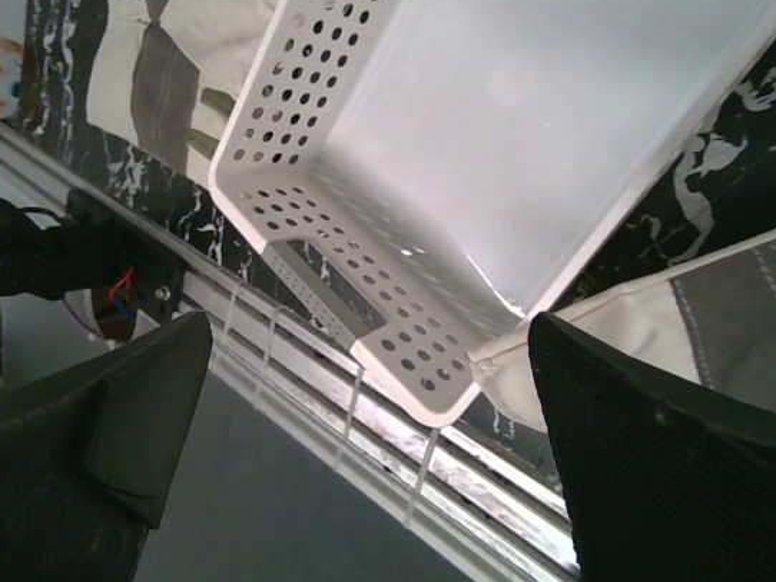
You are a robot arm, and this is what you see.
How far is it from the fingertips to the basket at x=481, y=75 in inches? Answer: Approx. 8.8 inches.
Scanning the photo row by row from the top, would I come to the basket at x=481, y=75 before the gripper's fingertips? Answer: Yes.
